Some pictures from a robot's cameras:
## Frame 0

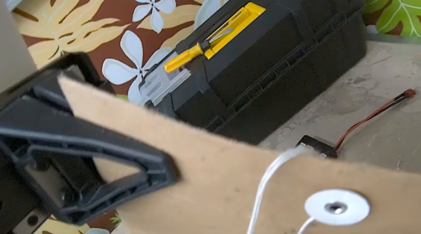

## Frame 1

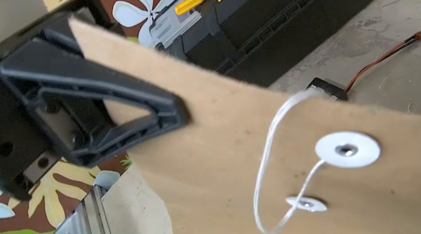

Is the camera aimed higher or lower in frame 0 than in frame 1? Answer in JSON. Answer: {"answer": "higher"}
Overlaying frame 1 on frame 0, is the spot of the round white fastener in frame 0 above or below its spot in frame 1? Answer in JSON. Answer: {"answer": "below"}
